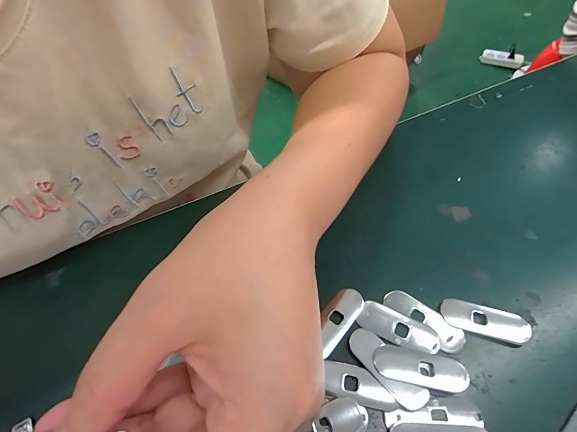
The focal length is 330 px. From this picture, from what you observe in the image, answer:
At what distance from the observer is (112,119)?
19.4 centimetres

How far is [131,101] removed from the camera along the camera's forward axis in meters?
0.190

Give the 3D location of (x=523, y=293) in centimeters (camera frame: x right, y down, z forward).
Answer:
(15.1, 5.0, 21.5)

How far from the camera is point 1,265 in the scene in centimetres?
20.8

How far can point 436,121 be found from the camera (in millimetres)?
315

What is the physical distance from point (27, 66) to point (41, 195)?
0.244 feet

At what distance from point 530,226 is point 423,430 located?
0.163 meters

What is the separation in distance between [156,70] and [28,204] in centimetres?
10.6

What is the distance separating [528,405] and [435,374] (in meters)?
0.051

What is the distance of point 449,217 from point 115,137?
237 mm

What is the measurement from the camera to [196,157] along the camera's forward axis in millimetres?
236

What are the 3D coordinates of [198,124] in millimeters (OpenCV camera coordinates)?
(-59, -60, 218)

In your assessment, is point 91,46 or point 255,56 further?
point 255,56

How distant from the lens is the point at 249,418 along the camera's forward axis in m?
0.087

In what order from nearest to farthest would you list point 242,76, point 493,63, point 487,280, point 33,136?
1. point 33,136
2. point 487,280
3. point 242,76
4. point 493,63

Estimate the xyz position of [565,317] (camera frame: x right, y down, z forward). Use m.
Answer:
(0.172, 0.063, 0.207)

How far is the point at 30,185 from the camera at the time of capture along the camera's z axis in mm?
186

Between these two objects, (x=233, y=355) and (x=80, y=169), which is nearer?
(x=233, y=355)

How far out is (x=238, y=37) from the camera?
0.217 m

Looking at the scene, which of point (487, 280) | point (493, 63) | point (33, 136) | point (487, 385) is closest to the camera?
point (33, 136)

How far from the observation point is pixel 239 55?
229 millimetres

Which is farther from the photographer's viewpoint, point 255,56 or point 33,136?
point 255,56

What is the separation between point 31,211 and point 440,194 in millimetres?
280
